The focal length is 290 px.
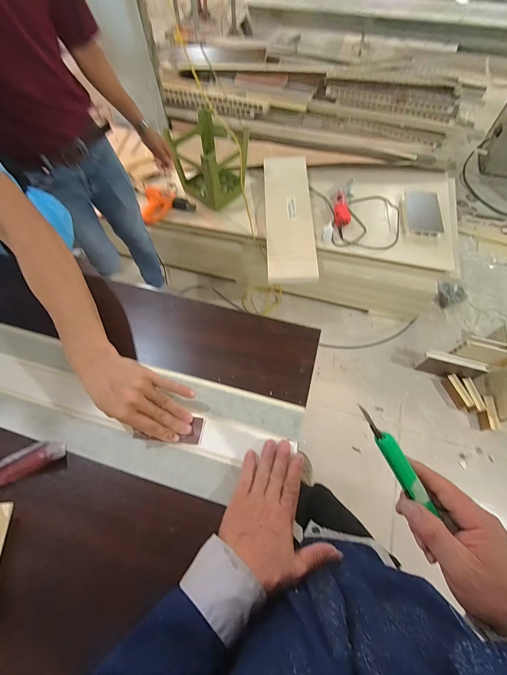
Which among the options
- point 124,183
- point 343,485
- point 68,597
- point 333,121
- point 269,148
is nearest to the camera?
point 68,597

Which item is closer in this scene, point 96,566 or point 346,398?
point 96,566

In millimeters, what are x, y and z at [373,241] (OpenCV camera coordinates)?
(601, -482, 1464)

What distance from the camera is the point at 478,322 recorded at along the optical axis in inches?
62.71

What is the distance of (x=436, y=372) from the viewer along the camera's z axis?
1.437 meters

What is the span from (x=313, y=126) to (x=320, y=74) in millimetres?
279

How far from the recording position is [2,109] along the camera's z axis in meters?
0.794

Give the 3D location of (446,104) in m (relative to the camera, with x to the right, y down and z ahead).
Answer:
(1.183, -1.428, 1.795)

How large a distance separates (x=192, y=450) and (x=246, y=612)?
18.8 centimetres

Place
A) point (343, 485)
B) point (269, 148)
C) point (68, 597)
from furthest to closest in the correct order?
point (269, 148) → point (343, 485) → point (68, 597)

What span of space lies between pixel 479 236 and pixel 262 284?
1.516m

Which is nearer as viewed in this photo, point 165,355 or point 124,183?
point 165,355

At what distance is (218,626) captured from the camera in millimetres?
279

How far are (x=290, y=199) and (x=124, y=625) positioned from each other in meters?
1.568

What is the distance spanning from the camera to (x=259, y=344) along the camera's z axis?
506 millimetres

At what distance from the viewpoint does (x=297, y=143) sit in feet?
6.939

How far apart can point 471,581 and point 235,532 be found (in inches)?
8.96

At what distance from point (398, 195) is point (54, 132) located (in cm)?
150.0

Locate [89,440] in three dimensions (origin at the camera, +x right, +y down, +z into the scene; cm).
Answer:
(-24.4, 15.4, 42.8)

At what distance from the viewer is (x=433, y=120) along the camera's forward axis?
1.840 metres

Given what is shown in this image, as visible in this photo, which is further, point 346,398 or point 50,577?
point 346,398

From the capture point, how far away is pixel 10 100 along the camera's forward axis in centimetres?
78.1

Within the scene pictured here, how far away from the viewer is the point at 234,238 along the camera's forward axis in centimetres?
151.1
